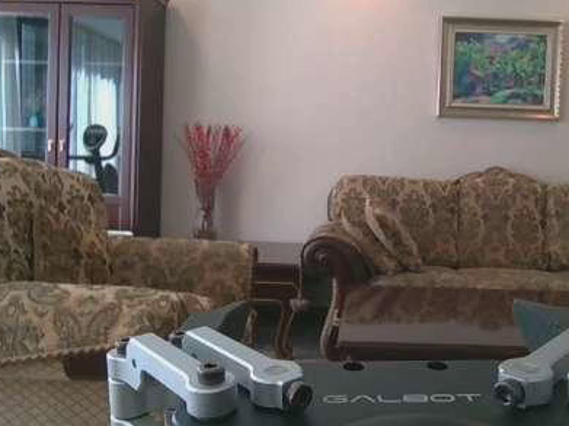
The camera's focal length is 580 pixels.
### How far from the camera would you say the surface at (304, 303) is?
2.76 m

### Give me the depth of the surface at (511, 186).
3.15 m

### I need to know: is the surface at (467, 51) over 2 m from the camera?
yes

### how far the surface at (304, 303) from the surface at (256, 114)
1.32 m

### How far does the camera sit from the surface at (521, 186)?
3.15 m

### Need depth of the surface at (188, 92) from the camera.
3.58 m

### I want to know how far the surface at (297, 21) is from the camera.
3.46 m

